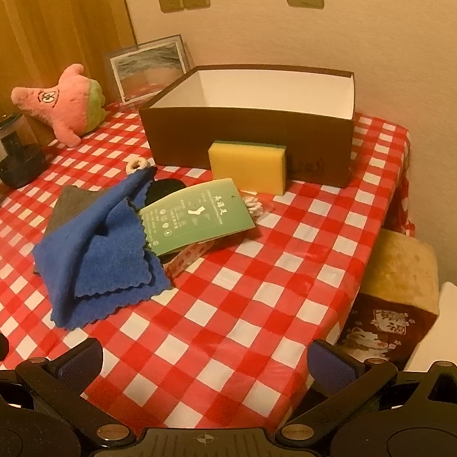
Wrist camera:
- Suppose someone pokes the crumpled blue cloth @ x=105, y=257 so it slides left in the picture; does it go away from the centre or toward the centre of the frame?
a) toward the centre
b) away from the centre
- b
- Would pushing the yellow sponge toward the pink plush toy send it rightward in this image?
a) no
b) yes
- a
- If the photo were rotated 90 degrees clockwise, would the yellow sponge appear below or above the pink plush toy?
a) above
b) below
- b
